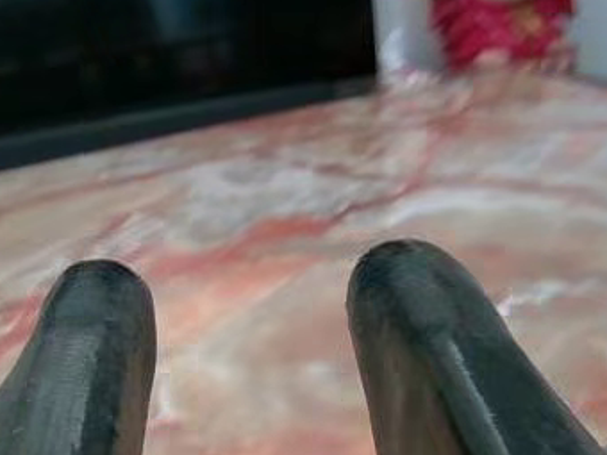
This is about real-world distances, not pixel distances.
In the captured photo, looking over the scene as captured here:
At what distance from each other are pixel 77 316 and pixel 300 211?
0.48m

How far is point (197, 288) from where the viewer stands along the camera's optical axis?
45.6 centimetres

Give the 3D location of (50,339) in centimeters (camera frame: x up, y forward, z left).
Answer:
(-1.2, 7.6, 2.8)

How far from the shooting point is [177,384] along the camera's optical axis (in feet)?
1.17

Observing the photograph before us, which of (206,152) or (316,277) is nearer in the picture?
(316,277)

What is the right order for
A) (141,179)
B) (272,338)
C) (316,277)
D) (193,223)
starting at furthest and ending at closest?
(141,179) > (193,223) > (316,277) > (272,338)

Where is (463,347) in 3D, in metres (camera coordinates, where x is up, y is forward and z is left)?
(-0.012, 0.076, -0.016)

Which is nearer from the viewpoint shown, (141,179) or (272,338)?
(272,338)

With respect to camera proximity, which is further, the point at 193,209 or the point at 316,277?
the point at 193,209

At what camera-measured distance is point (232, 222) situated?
0.56 m

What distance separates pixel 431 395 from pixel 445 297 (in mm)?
16

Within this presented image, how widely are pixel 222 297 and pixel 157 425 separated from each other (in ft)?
0.41

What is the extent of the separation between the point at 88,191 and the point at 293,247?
273 mm

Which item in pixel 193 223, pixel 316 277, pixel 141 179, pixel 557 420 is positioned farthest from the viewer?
pixel 141 179

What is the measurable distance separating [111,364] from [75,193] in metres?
0.64

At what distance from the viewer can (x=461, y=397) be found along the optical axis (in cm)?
7.0

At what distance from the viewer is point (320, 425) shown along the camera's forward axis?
316mm

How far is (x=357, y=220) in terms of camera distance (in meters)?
0.53

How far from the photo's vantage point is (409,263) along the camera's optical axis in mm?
97

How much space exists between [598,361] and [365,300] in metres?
0.28

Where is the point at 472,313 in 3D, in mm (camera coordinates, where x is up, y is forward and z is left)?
(-10, 84, -19)

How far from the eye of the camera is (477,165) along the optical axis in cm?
61.7

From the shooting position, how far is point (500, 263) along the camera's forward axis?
446 millimetres
